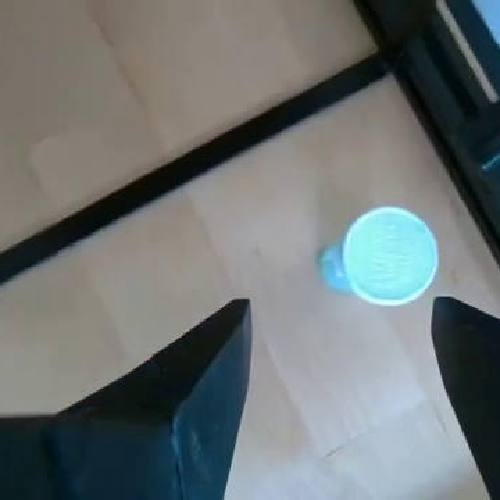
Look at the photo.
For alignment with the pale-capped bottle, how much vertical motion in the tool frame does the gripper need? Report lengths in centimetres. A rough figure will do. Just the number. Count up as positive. +1
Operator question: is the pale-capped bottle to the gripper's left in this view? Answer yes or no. No.
